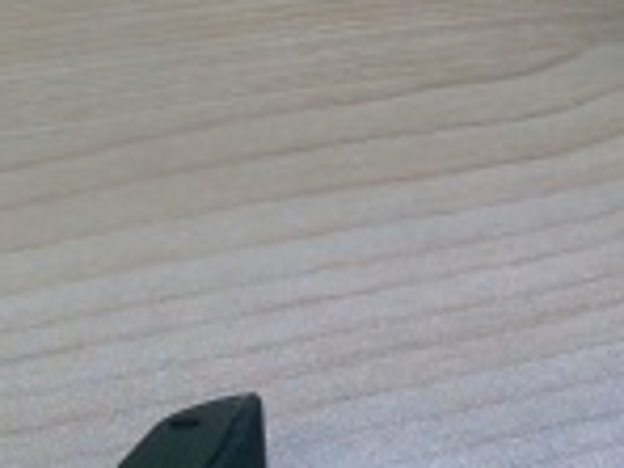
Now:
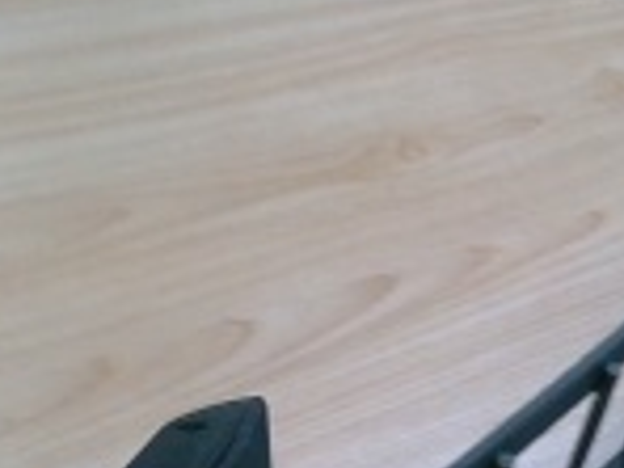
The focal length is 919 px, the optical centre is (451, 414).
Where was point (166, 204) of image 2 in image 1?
out of view
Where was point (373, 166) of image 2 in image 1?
out of view
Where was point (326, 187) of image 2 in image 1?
out of view
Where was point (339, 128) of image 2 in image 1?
out of view
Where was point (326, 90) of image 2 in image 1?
out of view
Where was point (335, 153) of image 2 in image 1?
out of view
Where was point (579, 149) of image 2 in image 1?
out of view
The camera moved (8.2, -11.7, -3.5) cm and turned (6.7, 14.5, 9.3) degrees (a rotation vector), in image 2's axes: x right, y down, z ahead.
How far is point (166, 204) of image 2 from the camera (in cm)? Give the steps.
Match in image 1: out of view, so can't triangulate
Depth by eye ≈ 30.8 cm
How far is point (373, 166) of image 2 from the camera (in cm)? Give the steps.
Match in image 1: out of view, so can't triangulate
Depth by eye ≈ 33.3 cm
